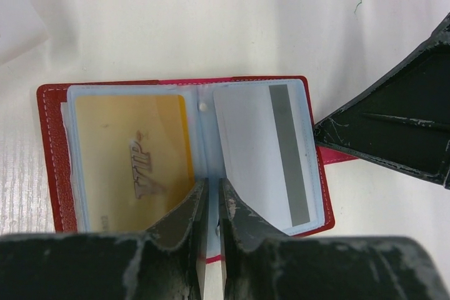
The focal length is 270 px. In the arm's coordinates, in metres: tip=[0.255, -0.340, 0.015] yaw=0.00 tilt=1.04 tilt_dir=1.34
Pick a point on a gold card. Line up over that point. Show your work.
Gold card: at (132, 126)
Spot straight below the gripper: (209, 184)
Gap right in the image ≈ -0.044 m
Gap up in the image ≈ 0.028 m
Image right, in the arm's axes = (cos(yaw), sin(yaw)) = (cos(0.00), sin(0.00)) = (1.000, 0.000)
Image up, in the arm's axes = (-sin(yaw), cos(yaw)) = (0.000, 1.000)
Move = gap right × image right + gap up × image up = -0.044 × (1.000, 0.000) + 0.028 × (0.000, 1.000) = (-0.044, 0.028) m
Goal = tip + move = (0.255, -0.340) + (-0.044, 0.028) = (0.211, -0.312) m
Distance to move = √((-0.044)² + 0.028²) = 0.052 m
Lined up already (within 0.02 m)? 0.052 ≥ 0.02, so no
